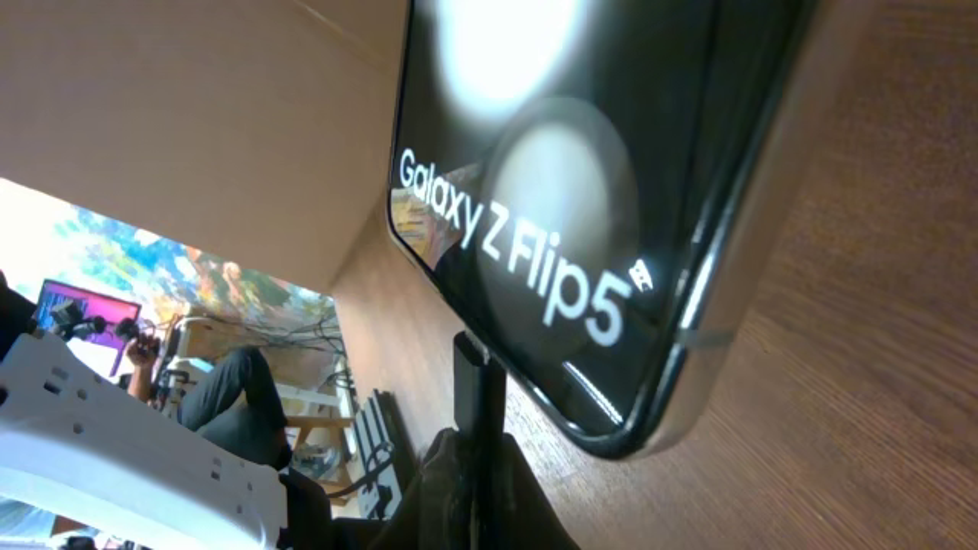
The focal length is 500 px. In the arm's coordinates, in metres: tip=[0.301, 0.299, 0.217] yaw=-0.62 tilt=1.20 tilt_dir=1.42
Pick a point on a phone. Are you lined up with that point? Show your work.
Phone: at (605, 121)
Going straight down, the gripper lands at: (866, 526)
Offset right in the picture: about 0.058 m (measured in the arm's xy plane; from this camera angle, the point appears left of the landing spot)
Offset up in the picture: about 0.017 m
Picture right, in the arm's axes = (cos(yaw), sin(yaw)) = (cos(-0.62), sin(-0.62)) = (0.814, -0.581)
Picture up, in the arm's axes = (-sin(yaw), cos(yaw)) = (0.581, 0.814)
Move = offset right * picture right + offset up * picture up = 0.058 * (0.814, -0.581) + 0.017 * (0.581, 0.814) = (0.057, -0.020) m
New position = tip + move = (0.301, 0.299) + (0.057, -0.020) = (0.358, 0.279) m
Length of the move = sqrt(0.057^2 + (-0.020)^2) = 0.060 m
Lined up (within 0.02 m)? 0.060 >= 0.02, so no
